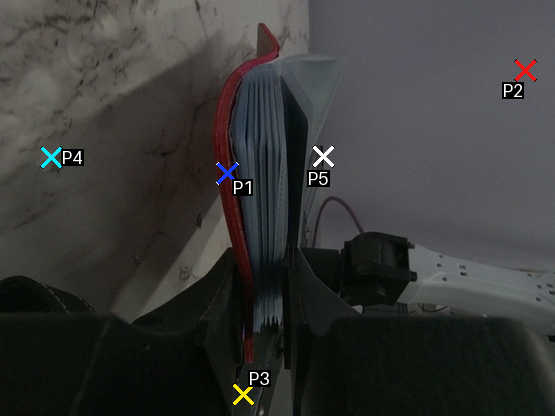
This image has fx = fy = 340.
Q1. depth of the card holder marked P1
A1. 9.1 centimeters

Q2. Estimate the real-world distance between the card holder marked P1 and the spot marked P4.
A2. 6.0 centimeters

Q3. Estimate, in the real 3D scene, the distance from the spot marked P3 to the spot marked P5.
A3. 49.7 centimeters

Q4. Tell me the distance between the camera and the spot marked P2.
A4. 52.8 centimeters

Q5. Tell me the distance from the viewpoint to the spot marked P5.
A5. 69.7 centimeters

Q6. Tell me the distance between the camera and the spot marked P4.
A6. 10.6 centimeters

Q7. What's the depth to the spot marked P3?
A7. 30.2 centimeters

